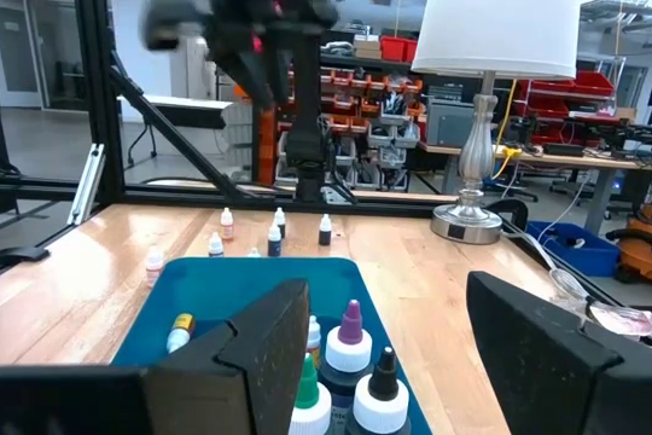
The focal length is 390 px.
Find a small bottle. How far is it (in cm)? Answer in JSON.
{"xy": [185, 324], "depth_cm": 36.1}
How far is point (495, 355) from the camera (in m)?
0.089
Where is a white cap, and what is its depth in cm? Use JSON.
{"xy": [380, 416], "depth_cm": 19.0}
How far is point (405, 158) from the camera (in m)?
2.349
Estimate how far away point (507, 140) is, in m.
2.724
